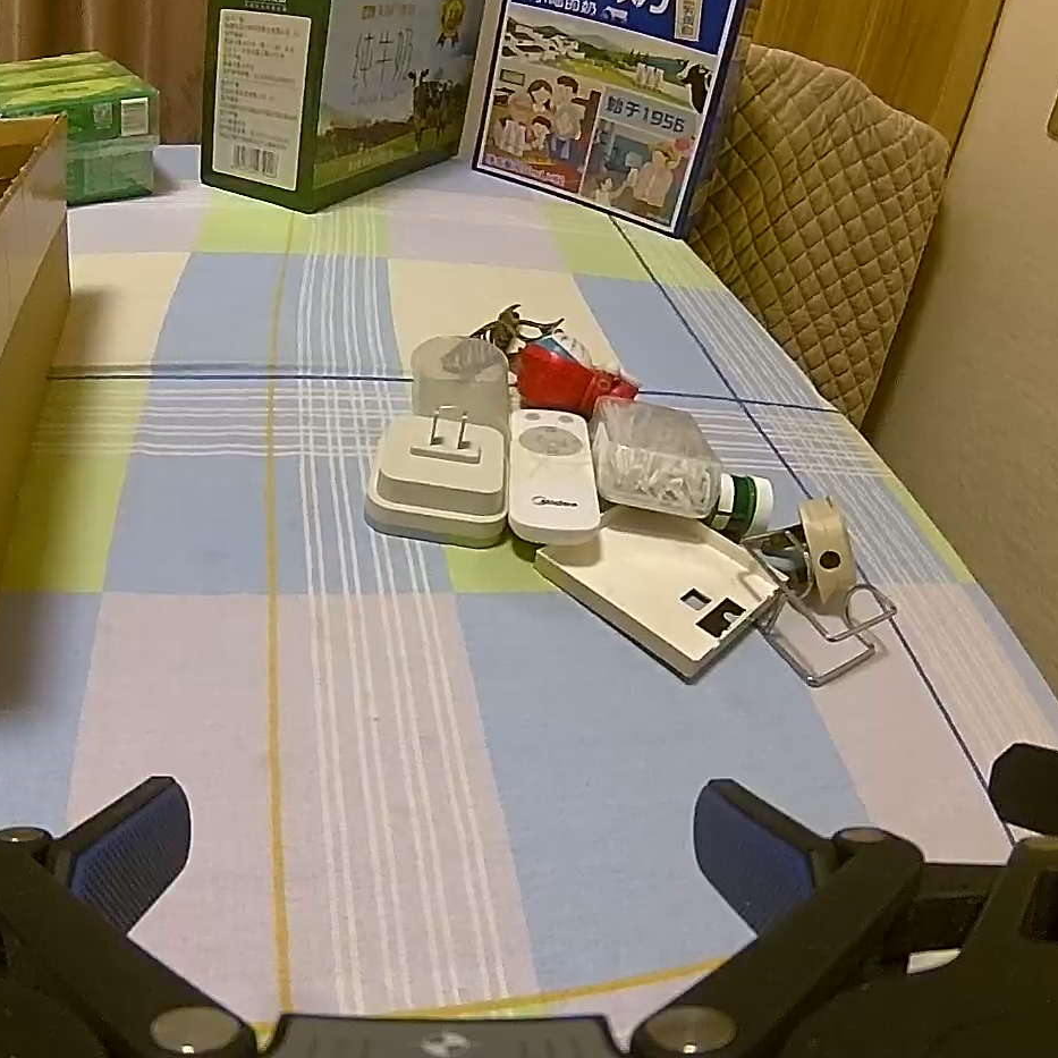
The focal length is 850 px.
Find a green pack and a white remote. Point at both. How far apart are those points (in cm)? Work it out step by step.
Green pack: pixel (110, 108), depth ≈ 56.7 cm
White remote: pixel (551, 446), depth ≈ 41.8 cm
Difference in the image plane ≈ 44.9 cm
Depth difference = 56.7 - 41.8 = 14.9 cm
Straight-line distance = √(difference in the image plane² + depth difference²) = √(44.9² + 14.9²) = 47.3 cm
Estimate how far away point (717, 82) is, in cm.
63.4
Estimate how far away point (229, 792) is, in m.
0.27
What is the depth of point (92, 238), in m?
0.57
